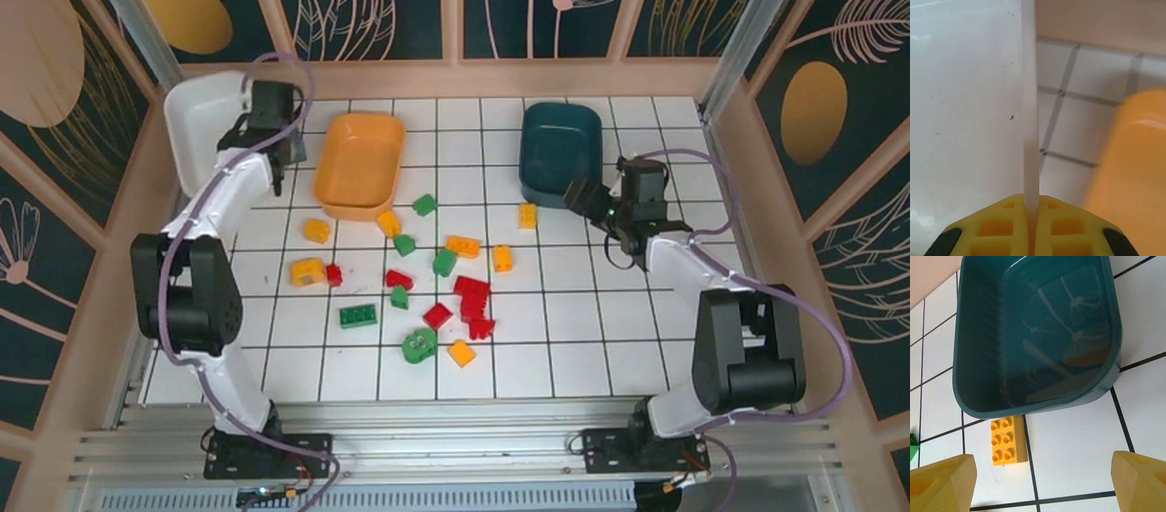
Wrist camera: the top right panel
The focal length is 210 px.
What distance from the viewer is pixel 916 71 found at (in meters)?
0.163

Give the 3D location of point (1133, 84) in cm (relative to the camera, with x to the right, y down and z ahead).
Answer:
(14.5, -6.7, 32.8)

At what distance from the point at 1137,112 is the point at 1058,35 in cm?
18.5

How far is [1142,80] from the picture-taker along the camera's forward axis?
329mm

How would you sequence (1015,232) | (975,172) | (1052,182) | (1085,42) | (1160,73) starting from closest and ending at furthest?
(1015,232) < (975,172) < (1052,182) < (1160,73) < (1085,42)

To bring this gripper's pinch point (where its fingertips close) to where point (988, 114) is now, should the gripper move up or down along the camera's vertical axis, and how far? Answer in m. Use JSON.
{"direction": "up", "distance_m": 0.044}

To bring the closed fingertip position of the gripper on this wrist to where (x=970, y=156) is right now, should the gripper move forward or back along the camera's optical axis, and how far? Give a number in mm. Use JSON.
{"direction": "forward", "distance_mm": 52}

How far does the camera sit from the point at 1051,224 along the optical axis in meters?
0.069

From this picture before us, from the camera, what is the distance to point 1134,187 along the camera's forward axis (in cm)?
26.8

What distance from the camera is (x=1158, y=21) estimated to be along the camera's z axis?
0.953ft

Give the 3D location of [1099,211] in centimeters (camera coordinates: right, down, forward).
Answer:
(7.5, 10.2, 26.0)

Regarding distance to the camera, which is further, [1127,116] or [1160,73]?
[1160,73]

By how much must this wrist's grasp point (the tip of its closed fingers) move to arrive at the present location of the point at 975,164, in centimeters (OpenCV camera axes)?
(-3.9, -0.9, 5.0)

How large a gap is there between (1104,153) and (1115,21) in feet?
0.621

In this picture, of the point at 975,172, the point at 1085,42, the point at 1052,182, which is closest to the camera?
the point at 975,172

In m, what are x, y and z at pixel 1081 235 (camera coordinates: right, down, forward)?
(0.013, 0.031, 0.061)

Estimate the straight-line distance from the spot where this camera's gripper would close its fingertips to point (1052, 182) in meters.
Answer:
0.193

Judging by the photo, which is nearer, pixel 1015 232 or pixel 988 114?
pixel 1015 232

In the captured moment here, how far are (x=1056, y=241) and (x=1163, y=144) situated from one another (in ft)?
0.911

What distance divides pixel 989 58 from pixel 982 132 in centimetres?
5.6

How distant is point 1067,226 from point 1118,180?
0.223 meters

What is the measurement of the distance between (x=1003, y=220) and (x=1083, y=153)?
23.5cm

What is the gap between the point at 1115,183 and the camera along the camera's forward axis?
272mm

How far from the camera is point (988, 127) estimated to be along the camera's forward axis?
14.6cm

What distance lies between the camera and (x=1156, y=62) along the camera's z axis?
0.339 metres

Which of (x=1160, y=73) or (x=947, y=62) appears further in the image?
(x=1160, y=73)

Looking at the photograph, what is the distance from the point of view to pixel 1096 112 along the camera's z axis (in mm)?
315
